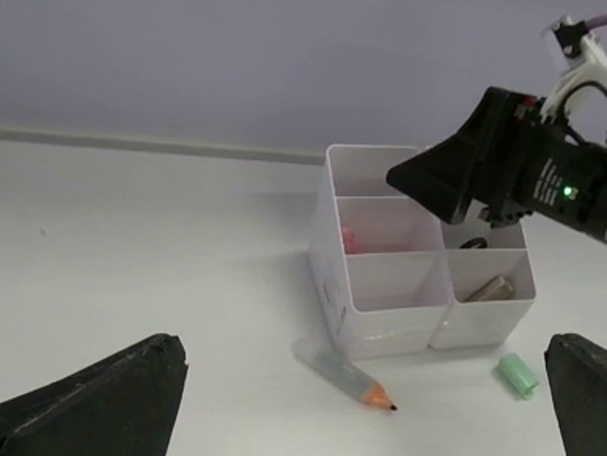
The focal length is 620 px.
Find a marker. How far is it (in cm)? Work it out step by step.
Position in the image: (318, 356)
Edges: (298, 341), (392, 409)
Span in the image = √((392 - 298)² + (409 - 341)²) = 116 px
True span ≈ 10.6 cm
Distance from the camera = focal length × true span / span in the image = 620 × 10.6 / 116 = 56.7 cm
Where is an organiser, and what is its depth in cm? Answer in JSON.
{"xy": [395, 277], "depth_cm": 56.7}
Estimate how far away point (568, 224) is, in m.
0.42
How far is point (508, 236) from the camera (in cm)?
62.0
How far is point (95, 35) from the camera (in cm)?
62.4
